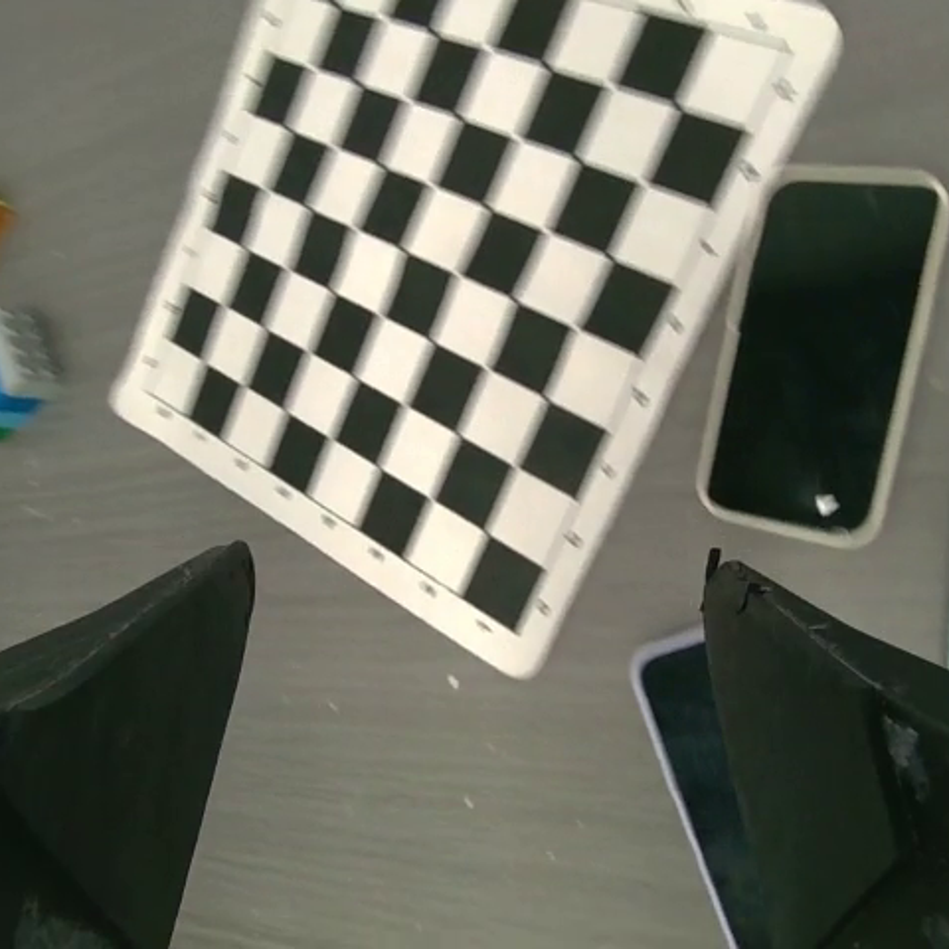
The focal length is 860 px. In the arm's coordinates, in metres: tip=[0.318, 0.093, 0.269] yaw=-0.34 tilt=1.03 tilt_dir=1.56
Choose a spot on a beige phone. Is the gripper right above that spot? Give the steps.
Beige phone: at (823, 352)
Going straight down, the gripper lands at: (759, 550)
Gap right in the image ≈ 0.030 m
Gap up in the image ≈ 0.083 m
Image right, in the arm's axes = (cos(yaw), sin(yaw)) = (cos(-0.34), sin(-0.34)) = (0.943, -0.333)
Image up, in the arm's axes = (-sin(yaw), cos(yaw)) = (0.333, 0.943)
Move = gap right * image right + gap up * image up = 0.030 * (0.943, -0.333) + 0.083 * (0.333, 0.943) = (0.056, 0.068) m
Target = tip + move = (0.318, 0.093) + (0.056, 0.068) = (0.374, 0.161) m
Length of the move = sqrt(0.056^2 + 0.068^2) = 0.088 m
Lined up (within 0.02 m)? 0.088 >= 0.02, so no
